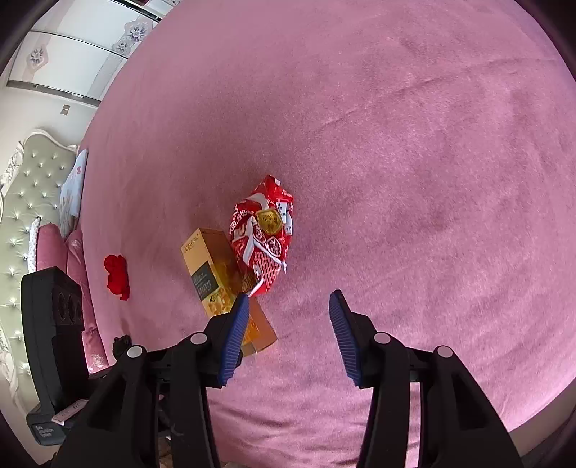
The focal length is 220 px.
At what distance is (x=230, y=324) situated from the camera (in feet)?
0.294

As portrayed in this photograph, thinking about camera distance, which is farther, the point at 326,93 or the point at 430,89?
the point at 326,93

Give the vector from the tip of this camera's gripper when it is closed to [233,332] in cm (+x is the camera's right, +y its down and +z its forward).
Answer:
(-2.4, 0.2, -4.2)

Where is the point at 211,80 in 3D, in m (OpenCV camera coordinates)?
(-0.113, -0.243, 0.252)

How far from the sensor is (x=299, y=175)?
0.180m

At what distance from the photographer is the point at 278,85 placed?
0.193 m

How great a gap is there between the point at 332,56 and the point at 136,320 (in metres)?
0.529

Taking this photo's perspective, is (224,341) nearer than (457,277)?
Yes

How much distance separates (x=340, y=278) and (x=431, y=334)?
0.275 feet

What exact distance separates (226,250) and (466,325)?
21.5 centimetres

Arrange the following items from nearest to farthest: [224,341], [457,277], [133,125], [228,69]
[224,341] → [457,277] → [228,69] → [133,125]

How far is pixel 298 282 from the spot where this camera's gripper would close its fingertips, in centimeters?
5.0

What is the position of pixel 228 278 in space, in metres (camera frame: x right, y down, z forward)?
(-0.051, 0.031, 0.186)

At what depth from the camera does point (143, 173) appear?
33.5 cm

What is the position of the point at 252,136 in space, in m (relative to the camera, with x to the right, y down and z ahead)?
(-0.035, -0.108, 0.207)

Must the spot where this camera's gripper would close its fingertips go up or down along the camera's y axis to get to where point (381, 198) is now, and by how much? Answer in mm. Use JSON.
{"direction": "up", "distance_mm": 68}

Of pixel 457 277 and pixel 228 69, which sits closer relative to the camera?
pixel 457 277

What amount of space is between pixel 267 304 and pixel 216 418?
210 millimetres

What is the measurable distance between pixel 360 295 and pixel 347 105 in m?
0.157

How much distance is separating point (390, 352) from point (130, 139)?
606 mm

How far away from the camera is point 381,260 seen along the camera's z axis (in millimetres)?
147

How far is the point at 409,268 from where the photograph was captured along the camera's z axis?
0.447 ft

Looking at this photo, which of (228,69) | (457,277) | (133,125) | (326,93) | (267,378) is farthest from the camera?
(133,125)

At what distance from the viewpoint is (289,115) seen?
0.610ft

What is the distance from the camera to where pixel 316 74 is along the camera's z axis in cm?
17.2

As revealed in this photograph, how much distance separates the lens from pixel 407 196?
0.138 m

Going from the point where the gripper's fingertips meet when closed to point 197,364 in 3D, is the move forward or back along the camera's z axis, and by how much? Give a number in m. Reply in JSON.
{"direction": "back", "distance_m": 0.064}
